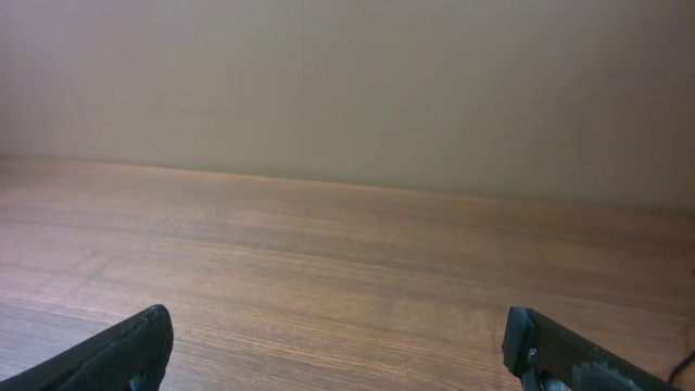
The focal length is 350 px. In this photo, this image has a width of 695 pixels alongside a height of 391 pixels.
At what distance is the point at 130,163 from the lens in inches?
29.23

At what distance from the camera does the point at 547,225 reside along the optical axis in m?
0.512

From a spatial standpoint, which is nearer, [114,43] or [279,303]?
[279,303]

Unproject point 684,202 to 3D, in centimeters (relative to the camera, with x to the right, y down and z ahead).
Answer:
(52.9, 1.3, 54.2)

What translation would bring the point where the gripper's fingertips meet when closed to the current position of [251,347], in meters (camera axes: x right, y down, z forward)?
(-0.083, 0.102, 0.221)

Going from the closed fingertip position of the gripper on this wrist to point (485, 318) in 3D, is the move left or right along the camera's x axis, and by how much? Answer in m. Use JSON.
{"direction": "right", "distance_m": 0.140}

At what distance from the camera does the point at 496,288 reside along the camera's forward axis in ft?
1.273

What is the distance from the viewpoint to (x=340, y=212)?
54.6cm

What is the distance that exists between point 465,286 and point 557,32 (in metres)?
0.379

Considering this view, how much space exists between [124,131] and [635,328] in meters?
0.862

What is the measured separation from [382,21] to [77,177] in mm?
633

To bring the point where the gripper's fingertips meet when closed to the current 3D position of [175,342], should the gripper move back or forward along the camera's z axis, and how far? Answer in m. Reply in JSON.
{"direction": "forward", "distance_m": 0.224}

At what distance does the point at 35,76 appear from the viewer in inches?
27.40

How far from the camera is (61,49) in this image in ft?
2.157

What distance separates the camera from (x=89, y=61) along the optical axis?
659mm

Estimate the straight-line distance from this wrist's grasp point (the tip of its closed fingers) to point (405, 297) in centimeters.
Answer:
29.8

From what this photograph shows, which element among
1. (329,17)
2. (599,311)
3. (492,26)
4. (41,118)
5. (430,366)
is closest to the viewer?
(430,366)

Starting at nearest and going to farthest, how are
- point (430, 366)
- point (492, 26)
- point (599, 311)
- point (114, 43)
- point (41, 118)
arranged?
1. point (430, 366)
2. point (599, 311)
3. point (492, 26)
4. point (114, 43)
5. point (41, 118)

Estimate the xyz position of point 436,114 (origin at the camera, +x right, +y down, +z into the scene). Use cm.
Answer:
(14.9, -13.0, 57.2)

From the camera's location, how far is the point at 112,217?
20.89 inches

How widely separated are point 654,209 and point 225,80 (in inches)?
29.31

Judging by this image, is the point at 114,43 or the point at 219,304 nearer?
the point at 219,304

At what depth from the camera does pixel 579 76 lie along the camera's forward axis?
1.653 feet

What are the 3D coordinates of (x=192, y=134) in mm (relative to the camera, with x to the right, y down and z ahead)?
(-295, -117, 684)

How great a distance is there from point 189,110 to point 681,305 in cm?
76.0

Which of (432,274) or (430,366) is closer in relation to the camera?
(430,366)

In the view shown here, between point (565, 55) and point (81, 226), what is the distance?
0.738m
